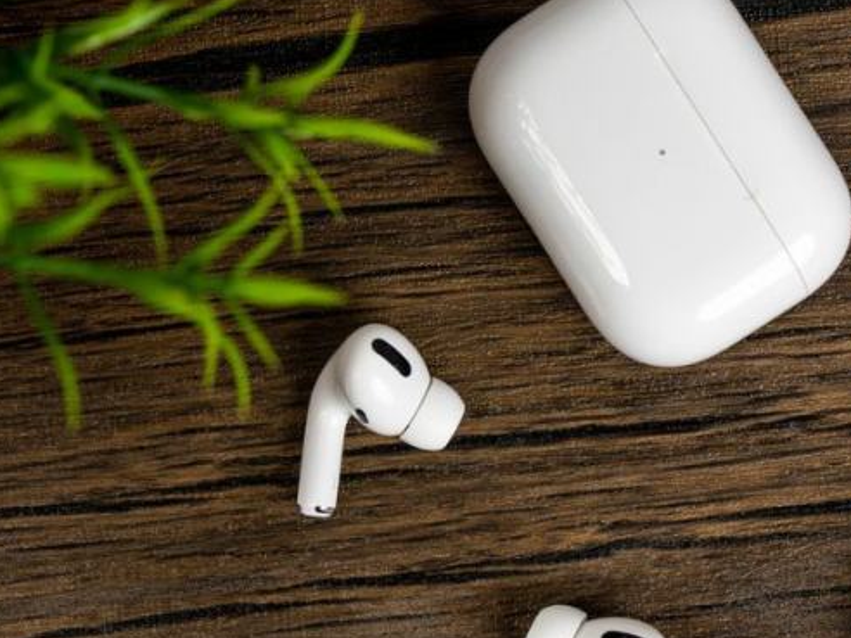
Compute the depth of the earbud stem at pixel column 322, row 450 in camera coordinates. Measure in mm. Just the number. 308
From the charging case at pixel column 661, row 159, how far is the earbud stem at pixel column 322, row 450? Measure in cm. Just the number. 7.2
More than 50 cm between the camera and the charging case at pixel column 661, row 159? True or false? false
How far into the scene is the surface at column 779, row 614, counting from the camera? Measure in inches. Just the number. 12.8
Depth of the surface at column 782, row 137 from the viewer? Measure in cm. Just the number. 29.5
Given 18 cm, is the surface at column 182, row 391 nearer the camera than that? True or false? false
